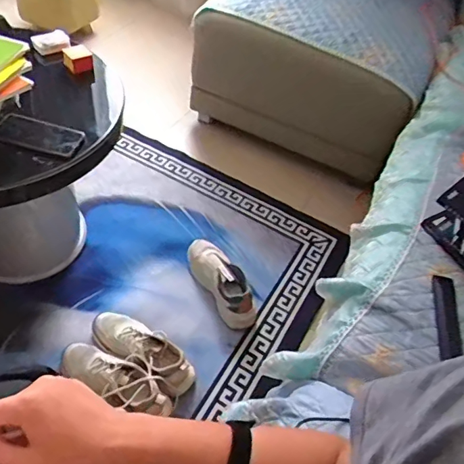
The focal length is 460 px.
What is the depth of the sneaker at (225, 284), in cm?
130.5
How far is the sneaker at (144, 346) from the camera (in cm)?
113.3
